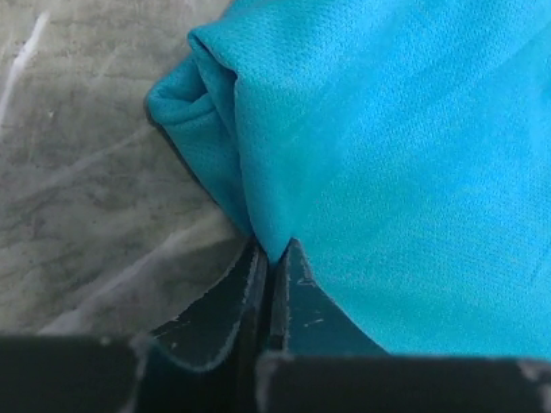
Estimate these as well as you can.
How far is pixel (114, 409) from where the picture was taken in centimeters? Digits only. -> 3.3
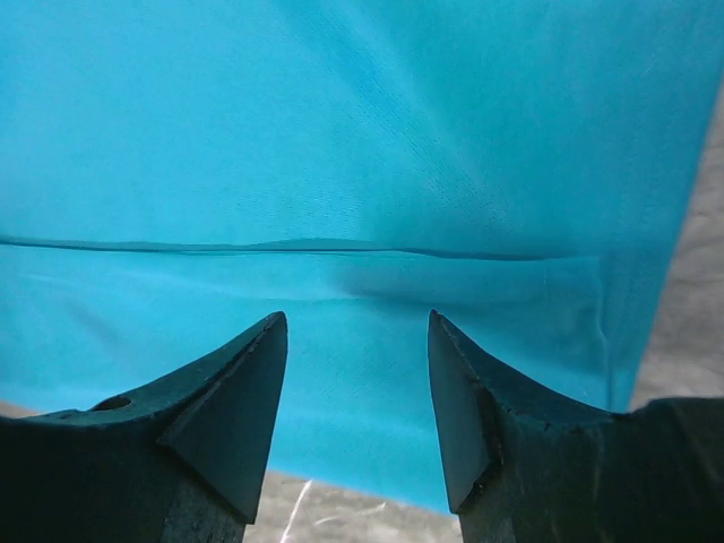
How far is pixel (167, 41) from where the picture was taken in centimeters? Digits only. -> 17.7
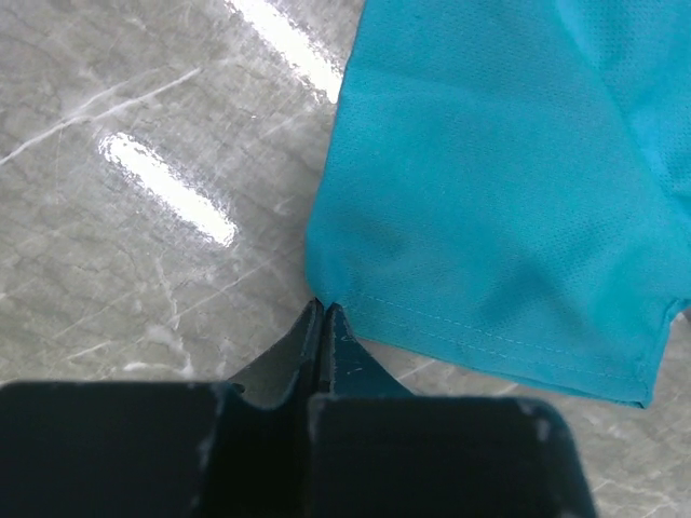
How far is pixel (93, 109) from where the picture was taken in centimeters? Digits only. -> 12.7
